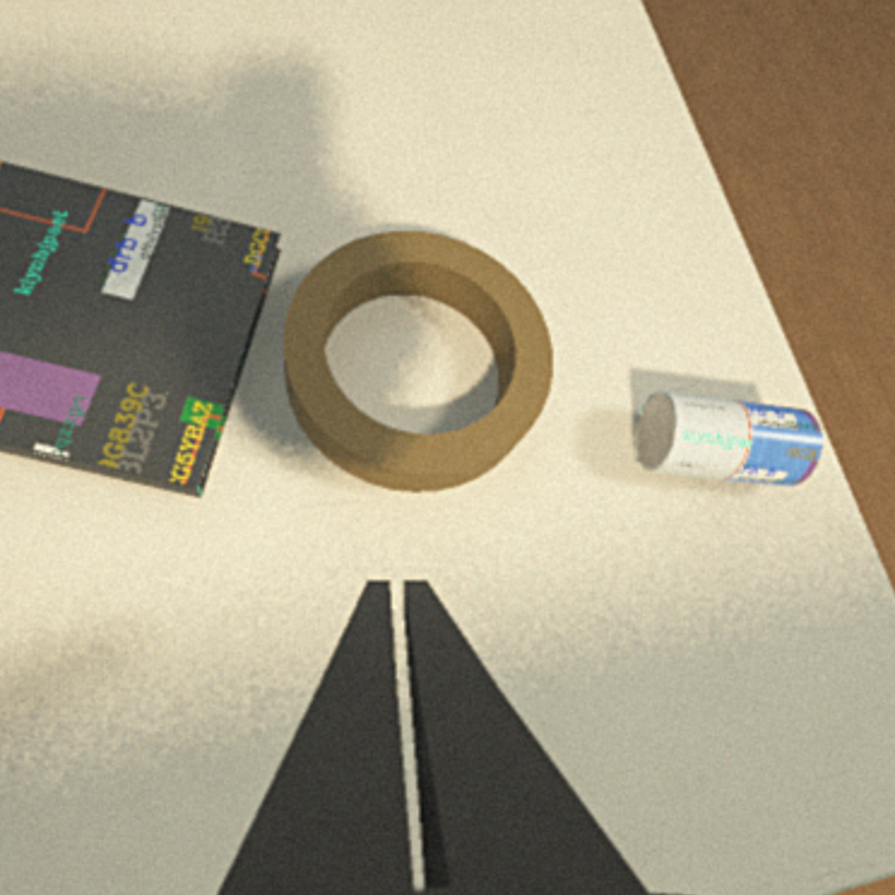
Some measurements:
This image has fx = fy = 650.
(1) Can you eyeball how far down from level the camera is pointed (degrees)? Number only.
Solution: 66
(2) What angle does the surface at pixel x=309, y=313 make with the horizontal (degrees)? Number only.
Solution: 0
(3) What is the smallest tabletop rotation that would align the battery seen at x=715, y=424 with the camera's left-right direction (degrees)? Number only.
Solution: 2
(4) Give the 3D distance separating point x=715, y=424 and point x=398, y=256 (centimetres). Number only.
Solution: 14.1
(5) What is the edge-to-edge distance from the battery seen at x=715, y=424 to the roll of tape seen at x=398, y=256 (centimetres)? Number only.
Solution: 4.5
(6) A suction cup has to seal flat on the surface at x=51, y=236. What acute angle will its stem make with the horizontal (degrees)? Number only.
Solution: 90
